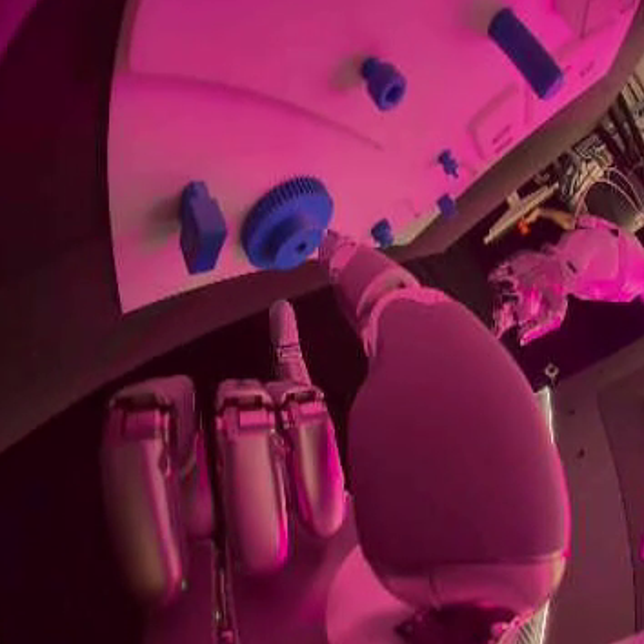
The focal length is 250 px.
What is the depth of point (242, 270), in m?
0.162
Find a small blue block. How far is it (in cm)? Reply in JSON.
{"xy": [201, 224], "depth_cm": 7.8}
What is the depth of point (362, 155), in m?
0.135
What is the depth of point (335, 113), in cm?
8.8
